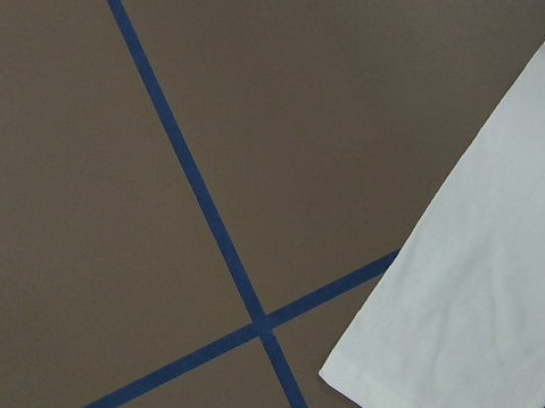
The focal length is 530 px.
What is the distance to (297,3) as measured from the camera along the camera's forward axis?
1.341ft

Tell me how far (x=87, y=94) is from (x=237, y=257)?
0.553ft

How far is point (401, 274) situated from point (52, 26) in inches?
12.76

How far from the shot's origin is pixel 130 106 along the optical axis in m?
0.401

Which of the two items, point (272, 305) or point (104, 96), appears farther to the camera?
point (104, 96)

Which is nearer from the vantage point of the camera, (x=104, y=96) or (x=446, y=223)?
(x=446, y=223)

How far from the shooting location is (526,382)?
345 millimetres

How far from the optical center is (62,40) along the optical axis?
0.415m

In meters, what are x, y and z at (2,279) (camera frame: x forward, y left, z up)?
(0.381, 0.186, -0.052)

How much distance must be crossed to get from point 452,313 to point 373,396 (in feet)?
0.251

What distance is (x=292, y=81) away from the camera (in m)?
0.397

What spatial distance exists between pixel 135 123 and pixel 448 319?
0.264 m

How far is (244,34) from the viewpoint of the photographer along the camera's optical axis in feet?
1.334

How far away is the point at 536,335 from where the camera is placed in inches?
13.79

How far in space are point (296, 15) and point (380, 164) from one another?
135mm

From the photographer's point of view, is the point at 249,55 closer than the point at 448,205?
No

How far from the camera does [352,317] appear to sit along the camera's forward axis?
36.1 cm

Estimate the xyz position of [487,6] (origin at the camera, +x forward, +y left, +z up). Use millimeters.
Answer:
(399, -168, 155)

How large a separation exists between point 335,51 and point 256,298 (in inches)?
7.61

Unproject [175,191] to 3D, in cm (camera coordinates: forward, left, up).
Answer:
(38.6, 6.9, 0.9)

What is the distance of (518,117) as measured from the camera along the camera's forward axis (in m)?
0.380
